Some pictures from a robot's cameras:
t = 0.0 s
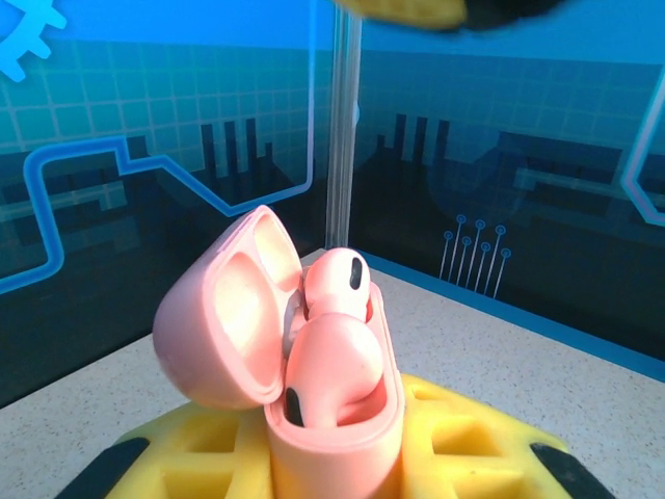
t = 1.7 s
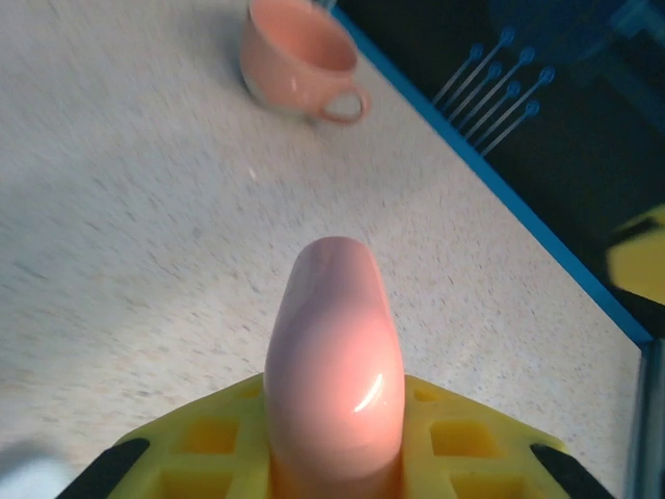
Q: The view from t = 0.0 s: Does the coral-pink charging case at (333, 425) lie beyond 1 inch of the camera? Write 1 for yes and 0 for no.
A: 1
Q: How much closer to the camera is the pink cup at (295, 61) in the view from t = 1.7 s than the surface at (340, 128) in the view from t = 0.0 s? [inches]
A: 18.6 inches.
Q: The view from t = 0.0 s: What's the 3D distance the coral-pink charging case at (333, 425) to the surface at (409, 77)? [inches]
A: Approx. 29.9 inches.
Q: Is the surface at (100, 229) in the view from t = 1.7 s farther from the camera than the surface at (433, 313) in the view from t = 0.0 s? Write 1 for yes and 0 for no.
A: 0
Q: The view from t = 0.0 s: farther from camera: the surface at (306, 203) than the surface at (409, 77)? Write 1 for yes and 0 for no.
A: 1
